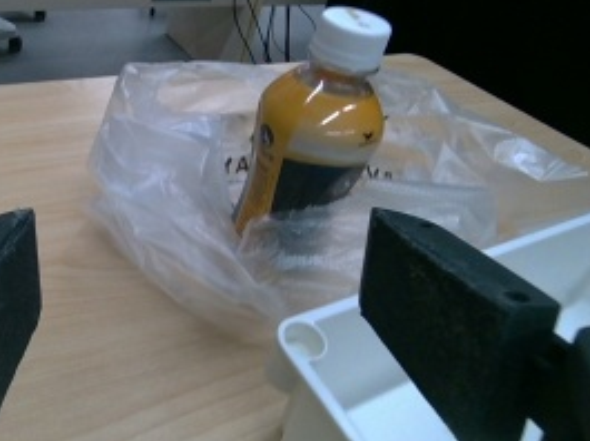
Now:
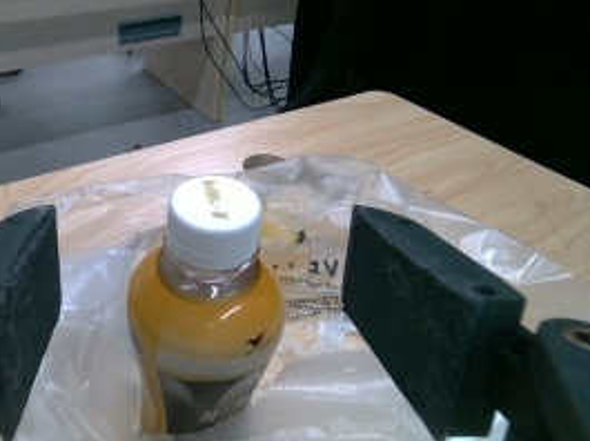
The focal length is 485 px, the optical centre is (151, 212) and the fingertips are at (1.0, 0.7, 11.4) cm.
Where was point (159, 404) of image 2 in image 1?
[273, 194]
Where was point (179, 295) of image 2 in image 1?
[315, 90]
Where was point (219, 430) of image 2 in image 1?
[324, 212]
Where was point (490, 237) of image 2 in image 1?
[521, 145]
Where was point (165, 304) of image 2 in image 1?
[303, 97]
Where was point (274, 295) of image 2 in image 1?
[379, 111]
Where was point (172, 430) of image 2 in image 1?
[281, 216]
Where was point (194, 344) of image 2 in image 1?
[323, 129]
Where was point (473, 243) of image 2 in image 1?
[505, 149]
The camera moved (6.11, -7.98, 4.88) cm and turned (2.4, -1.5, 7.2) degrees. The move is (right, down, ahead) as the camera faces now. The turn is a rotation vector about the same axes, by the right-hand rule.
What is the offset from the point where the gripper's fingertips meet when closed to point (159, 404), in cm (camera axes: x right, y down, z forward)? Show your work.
In image 1: (273, 194)
Lens distortion: small
Corrected for the turn = (273, 194) rotated by (-2.4, 1.5, -7.2) degrees = (284, 198)
Shift in y = 198 - 404 = -206 px
Pixels from centre = 198 - 212 = -14 px
Depth = (focal length * move down - pixels from centre * move ahead) / shift = (485 * (-7.98) - (-14) * 4.88) / (-206) = (-3870.3 - (-68.32)) / (-206) = -3801.98 / (-206) = 18.5 cm
Right of the camera = (x - centre x) * depth / focal length = (159 - 151) * 18.5 / 485 = 0.3 cm
Down from the camera = (y - centre y) * depth / focal length = (404 - 212) * 18.5 / 485 = 7.3 cm
Offset = (right, down, depth) - fingertips = (0.3, 7.3, 18.5) - (1.0, 0.7, 11.4) = (-0.7, 6.6, 7.1) cm
Between the fingers? no
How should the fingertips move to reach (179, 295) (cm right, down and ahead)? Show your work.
In image 1: (315, 90)
Lens distortion: small
Corrected for the turn = (315, 90) rotated by (-2.4, 1.5, -7.2) degrees = (312, 90)
Shift in y = 90 - 295 = -205 px
Pixels from centre = 90 - 212 = -122 px
Depth = (focal length * move down - pixels from centre * move ahead) / shift = (485 * (-7.98) - (-122) * 4.88) / (-205) = (-3870.3 - (-595.36)) / (-205) = -3274.94 / (-205) = 16.0 cm
Right of the camera = (x - centre x) * depth / focal length = (179 - 151) * 16.0 / 485 = 0.9 cm
Down from the camera = (y - centre y) * depth / focal length = (295 - 212) * 16.0 / 485 = 2.7 cm
Offset = (right, down, depth) - fingertips = (0.9, 2.7, 16.0) - (1.0, 0.7, 11.4) = (-0.1, 2.0, 4.6) cm
Between the fingers? no
